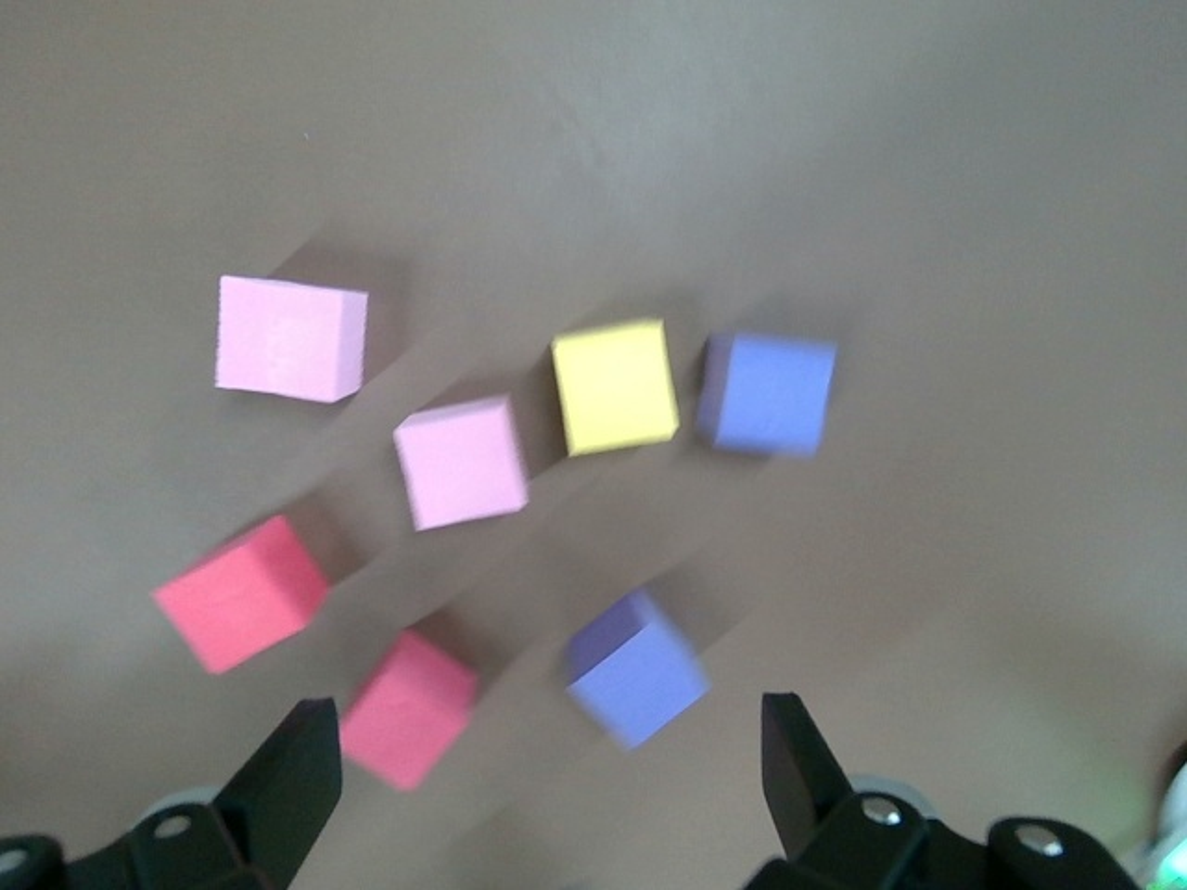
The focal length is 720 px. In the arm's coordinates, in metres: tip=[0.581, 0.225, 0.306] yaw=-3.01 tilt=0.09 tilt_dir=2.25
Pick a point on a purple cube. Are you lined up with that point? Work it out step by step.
Purple cube: at (637, 675)
Going straight down, the gripper lands at: (552, 447)
Gap right in the picture: about 0.049 m
Gap up in the picture: about -0.133 m
Picture right, in the arm's axes = (cos(yaw), sin(yaw)) = (cos(-3.01), sin(-3.01)) = (-0.991, -0.131)
Picture up, in the arm's axes = (-sin(yaw), cos(yaw)) = (0.131, -0.991)
Move = gap right * picture right + gap up * picture up = 0.049 * (-0.991, -0.131) + (-0.133) * (0.131, -0.991) = (-0.066, 0.125) m
Target = tip + move = (0.581, 0.225) + (-0.066, 0.125) = (0.515, 0.350) m
Length of the move = sqrt((-0.066)^2 + 0.125^2) = 0.141 m
Lined up (within 0.02 m)? 0.141 >= 0.02, so no
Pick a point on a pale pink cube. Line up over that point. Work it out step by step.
Pale pink cube: at (459, 449)
Going straight down, the gripper lands at: (552, 447)
Gap right in the picture: about -0.052 m
Gap up in the picture: about 0.012 m
Picture right, in the arm's axes = (cos(yaw), sin(yaw)) = (cos(-3.01), sin(-3.01)) = (-0.991, -0.131)
Picture up, in the arm's axes = (-sin(yaw), cos(yaw)) = (0.131, -0.991)
Move = gap right * picture right + gap up * picture up = -0.052 * (-0.991, -0.131) + 0.012 * (0.131, -0.991) = (0.053, -0.005) m
Target = tip + move = (0.581, 0.225) + (0.053, -0.005) = (0.634, 0.220) m
Length of the move = sqrt(0.053^2 + (-0.005)^2) = 0.053 m
Lined up to begin with (within 0.02 m)? 0.053 >= 0.02, so no
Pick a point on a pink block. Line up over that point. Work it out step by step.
Pink block: at (256, 588)
Going straight down, the gripper lands at: (552, 447)
Gap right in the picture: about -0.169 m
Gap up in the picture: about -0.065 m
Picture right, in the arm's axes = (cos(yaw), sin(yaw)) = (cos(-3.01), sin(-3.01)) = (-0.991, -0.131)
Picture up, in the arm's axes = (-sin(yaw), cos(yaw)) = (0.131, -0.991)
Move = gap right * picture right + gap up * picture up = -0.169 * (-0.991, -0.131) + (-0.065) * (0.131, -0.991) = (0.159, 0.087) m
Target = tip + move = (0.581, 0.225) + (0.159, 0.087) = (0.740, 0.312) m
Length of the move = sqrt(0.159^2 + 0.087^2) = 0.181 m
Lined up to begin with (within 0.02 m)? 0.181 >= 0.02, so no
